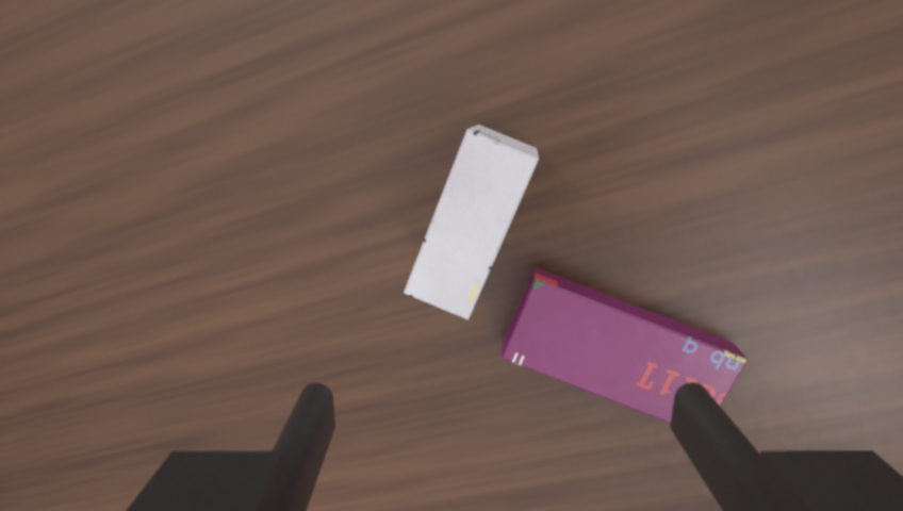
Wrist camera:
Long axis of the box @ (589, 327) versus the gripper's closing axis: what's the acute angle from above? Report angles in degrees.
20

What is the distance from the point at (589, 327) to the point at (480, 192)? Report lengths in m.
0.073

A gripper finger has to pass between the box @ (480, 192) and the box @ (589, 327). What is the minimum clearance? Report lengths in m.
0.018

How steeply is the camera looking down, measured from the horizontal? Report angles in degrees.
73

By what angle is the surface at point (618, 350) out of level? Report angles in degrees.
0

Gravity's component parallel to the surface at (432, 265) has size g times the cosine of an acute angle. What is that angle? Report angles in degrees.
90

